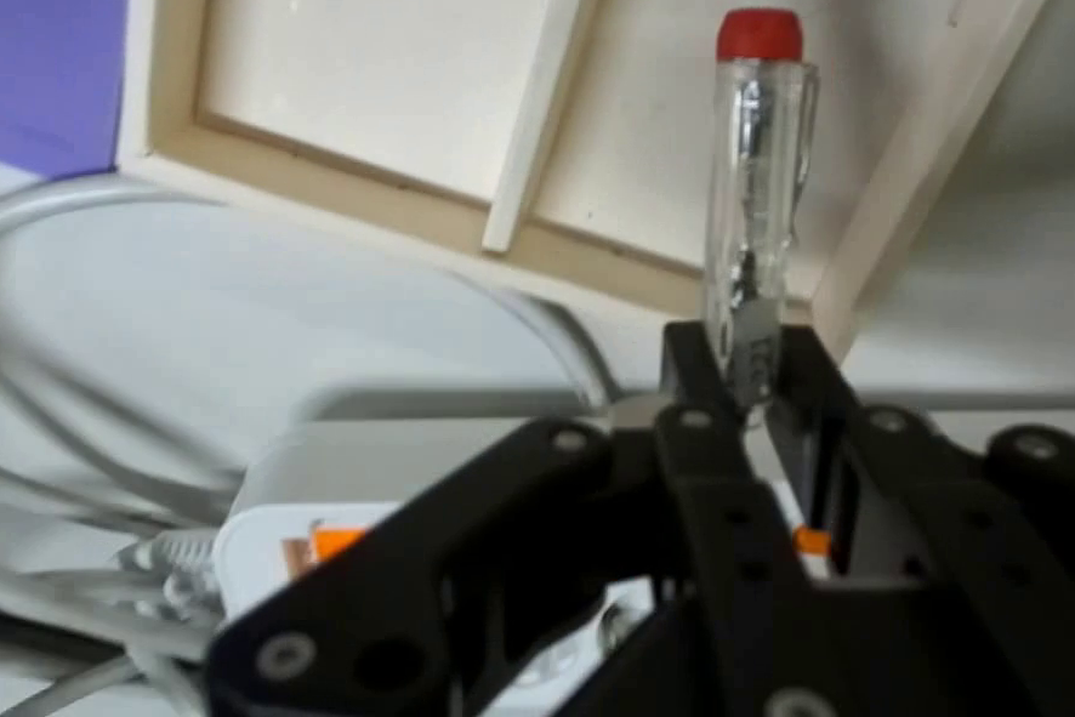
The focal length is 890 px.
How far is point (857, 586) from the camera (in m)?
0.10
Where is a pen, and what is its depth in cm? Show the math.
Pixel: (752, 160)
Opposite edges: (747, 408), (771, 8)
Size in the image = √((771 − 747)² + (408 − 8)²) = 401 px
Physical size ≈ 7.1 cm
Depth = focal length × physical size / size in the image = 890 × 7.1 / 401 = 15.8 cm
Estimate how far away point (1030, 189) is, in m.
0.23
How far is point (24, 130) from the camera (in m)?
0.23
